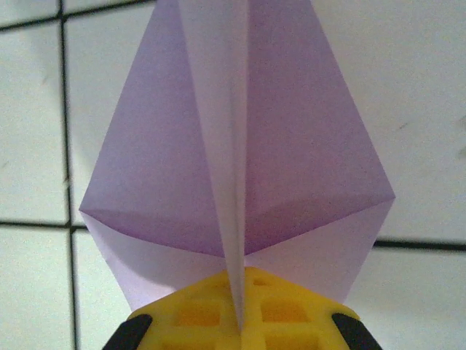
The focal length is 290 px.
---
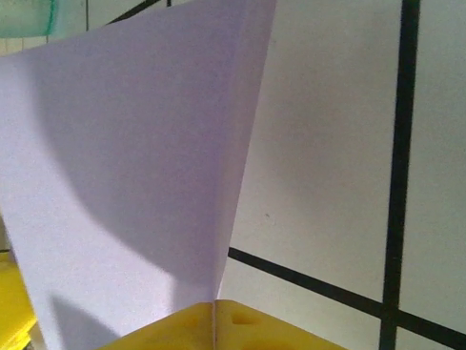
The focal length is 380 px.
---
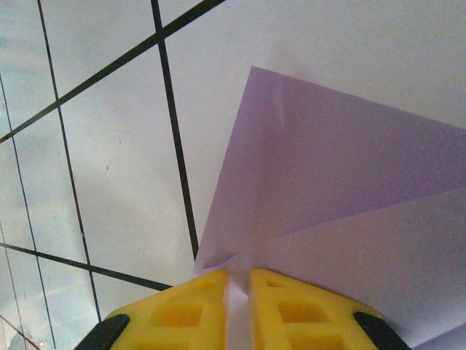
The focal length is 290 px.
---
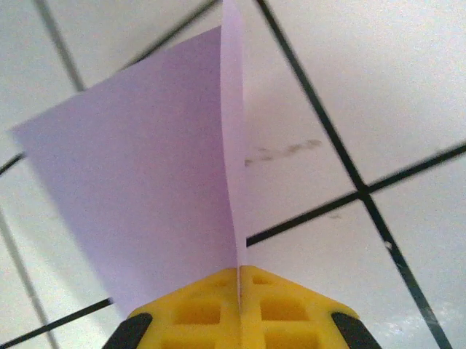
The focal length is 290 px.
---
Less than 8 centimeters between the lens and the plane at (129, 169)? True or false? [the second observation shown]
False.
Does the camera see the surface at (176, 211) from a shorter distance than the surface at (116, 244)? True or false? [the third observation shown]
True.
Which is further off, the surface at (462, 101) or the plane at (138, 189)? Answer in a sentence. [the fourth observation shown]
Ranking the surface at (462, 101) and the plane at (138, 189) by depth, the farther comes out as the plane at (138, 189).
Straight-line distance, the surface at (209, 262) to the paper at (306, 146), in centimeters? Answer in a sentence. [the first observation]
The vector from the surface at (209, 262) to the paper at (306, 146) has a length of 5.5 centimeters.
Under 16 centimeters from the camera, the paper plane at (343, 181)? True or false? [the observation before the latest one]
True.
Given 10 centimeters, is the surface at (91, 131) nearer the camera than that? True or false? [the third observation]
False.
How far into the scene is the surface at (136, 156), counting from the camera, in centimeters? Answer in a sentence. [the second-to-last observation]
As far as I can tell, the surface at (136, 156) is 12.5 centimeters from the camera.
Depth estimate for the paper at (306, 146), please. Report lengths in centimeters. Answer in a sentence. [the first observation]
The paper at (306, 146) is at a depth of 10.0 centimeters.
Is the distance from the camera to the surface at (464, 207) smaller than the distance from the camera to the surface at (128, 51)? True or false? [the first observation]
True.
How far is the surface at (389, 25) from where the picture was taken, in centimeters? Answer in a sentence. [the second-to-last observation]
Along the camera's viewing axis, the surface at (389, 25) is 6.0 centimeters out.
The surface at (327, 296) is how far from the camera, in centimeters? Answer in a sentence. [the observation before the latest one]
The z-distance from the camera to the surface at (327, 296) is 7.0 centimeters.
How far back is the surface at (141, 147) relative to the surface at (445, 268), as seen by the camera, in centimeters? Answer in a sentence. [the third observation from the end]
Relative to the camera, the surface at (141, 147) is deeper than the surface at (445, 268) by 4.0 centimeters.
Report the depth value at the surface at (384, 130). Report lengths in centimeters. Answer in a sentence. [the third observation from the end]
The distance from the camera to the surface at (384, 130) comes out to 8.8 centimeters.
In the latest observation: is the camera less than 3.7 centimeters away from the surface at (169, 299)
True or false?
False.
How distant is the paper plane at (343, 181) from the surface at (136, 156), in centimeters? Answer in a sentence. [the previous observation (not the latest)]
The surface at (136, 156) and the paper plane at (343, 181) sit about 8.8 centimeters from each other.
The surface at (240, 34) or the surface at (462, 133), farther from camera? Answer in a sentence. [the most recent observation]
Measured from the camera, the farther of the surface at (240, 34) and the surface at (462, 133) is the surface at (240, 34).
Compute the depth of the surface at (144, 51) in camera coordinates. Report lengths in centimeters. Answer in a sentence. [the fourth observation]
Measured from the camera, the surface at (144, 51) is 13.6 centimeters away.
